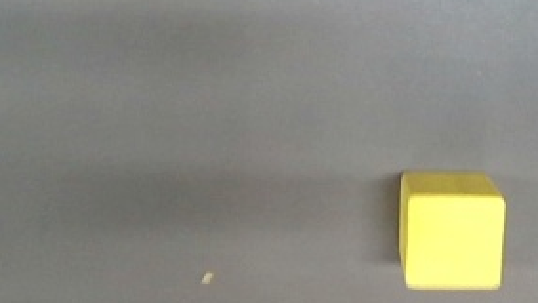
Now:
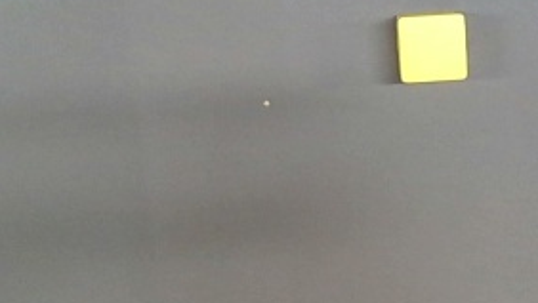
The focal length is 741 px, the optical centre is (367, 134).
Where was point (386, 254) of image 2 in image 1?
out of view
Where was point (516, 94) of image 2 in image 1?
out of view
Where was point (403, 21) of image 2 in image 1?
[416, 199]
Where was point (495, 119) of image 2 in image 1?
out of view
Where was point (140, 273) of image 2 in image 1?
out of view
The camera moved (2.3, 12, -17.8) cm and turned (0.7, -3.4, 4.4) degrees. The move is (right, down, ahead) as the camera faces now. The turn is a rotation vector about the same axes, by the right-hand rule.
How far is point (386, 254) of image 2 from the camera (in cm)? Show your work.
Same point in image 1: out of view, so can't triangulate
Depth ≈ 63.9 cm
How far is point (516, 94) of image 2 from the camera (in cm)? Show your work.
Same point in image 1: out of view, so can't triangulate
Depth ≈ 60.8 cm
